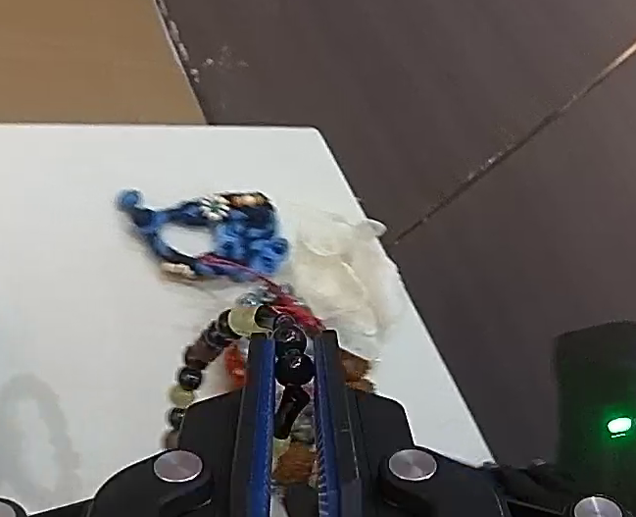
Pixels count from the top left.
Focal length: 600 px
Input: Guess how far point (36, 20) is from the lens. Measure in mm.
Output: 898 millimeters
Input: For the log: distance between point (435, 240) and point (587, 64) (mm)?
Output: 297 millimeters
Input: Is the camera more than 200 millimeters away from point (243, 149)? (Y/N)
Output: Y
Input: Depth to point (318, 57), please. Measure in mm.
Output: 870 millimeters
Input: Is it the case that point (435, 240) lies farther from the camera than point (587, 64)? (Y/N)
Output: Y
Input: Along the viewing direction, how far away is point (355, 154) (mm)?
Output: 845 millimeters
Input: what is distance of point (205, 111) to the camera
Measure in mm.
Output: 1057 millimeters
